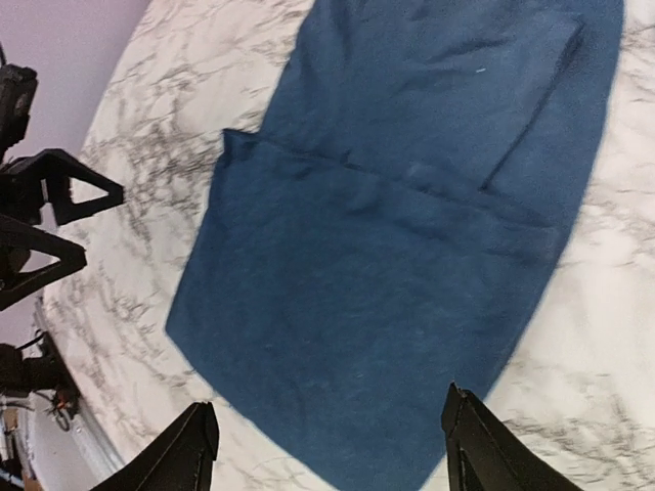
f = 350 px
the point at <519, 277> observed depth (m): 0.181
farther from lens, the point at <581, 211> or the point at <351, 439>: point at <351, 439>
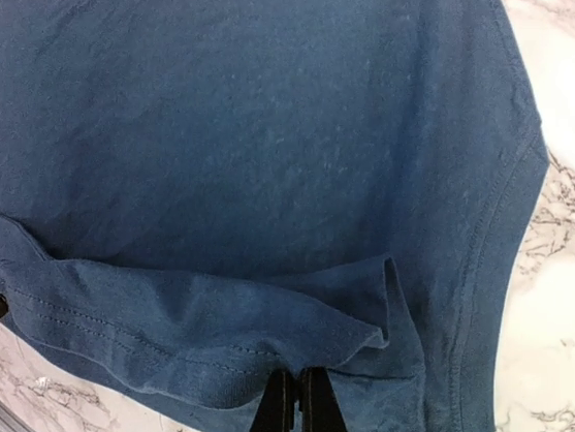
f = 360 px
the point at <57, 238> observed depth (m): 0.242
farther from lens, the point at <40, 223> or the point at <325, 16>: point at <40, 223>
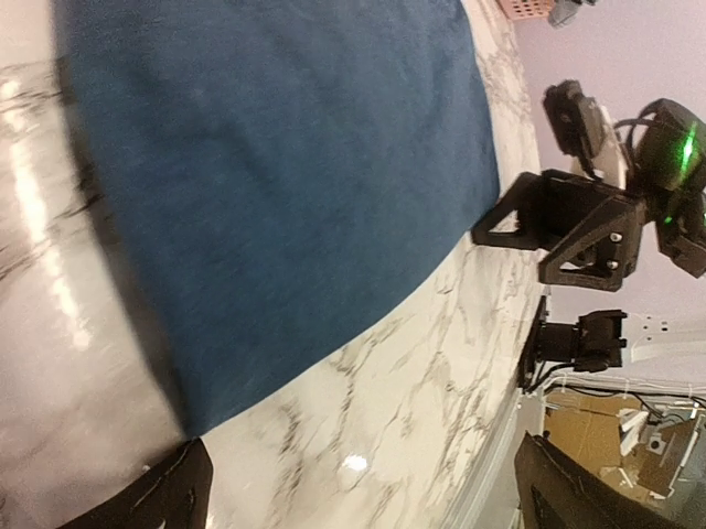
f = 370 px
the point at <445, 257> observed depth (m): 0.229
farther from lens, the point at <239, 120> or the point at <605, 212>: point at <605, 212>
